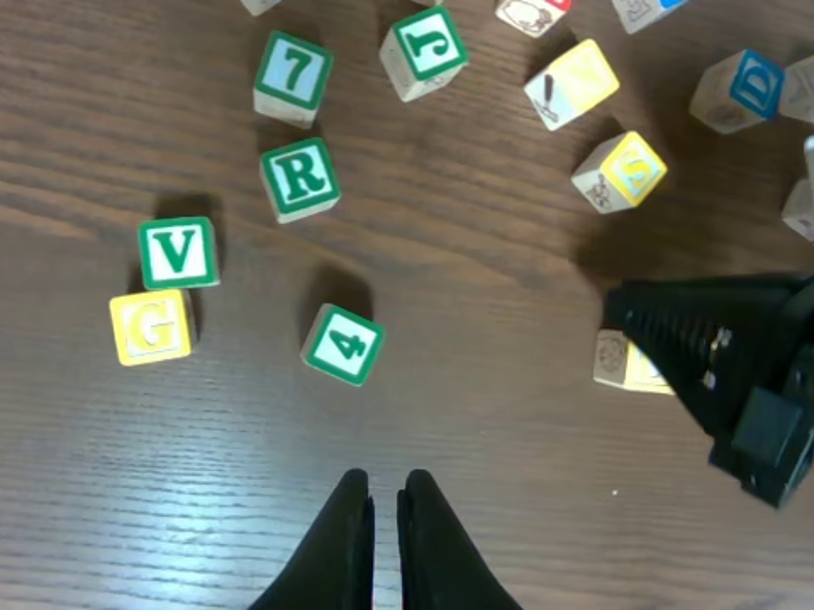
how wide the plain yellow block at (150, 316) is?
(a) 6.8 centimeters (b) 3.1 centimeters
b
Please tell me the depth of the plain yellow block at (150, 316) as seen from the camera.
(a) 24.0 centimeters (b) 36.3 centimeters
a
